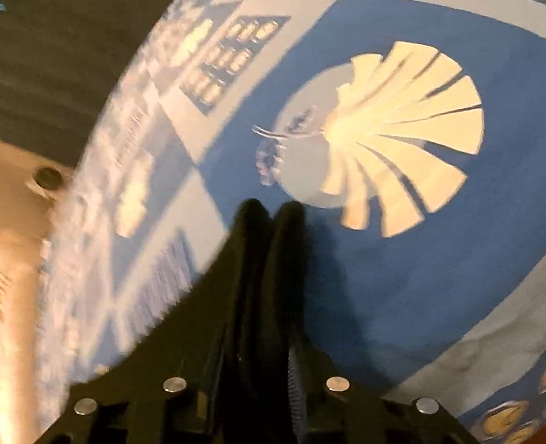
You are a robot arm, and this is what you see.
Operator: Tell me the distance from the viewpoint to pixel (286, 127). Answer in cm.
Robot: roughly 19.3 cm
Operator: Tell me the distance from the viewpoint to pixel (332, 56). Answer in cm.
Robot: roughly 18.4 cm
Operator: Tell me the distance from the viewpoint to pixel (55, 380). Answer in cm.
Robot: roughly 63.1 cm
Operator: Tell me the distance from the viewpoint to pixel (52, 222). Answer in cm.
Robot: roughly 202.6 cm
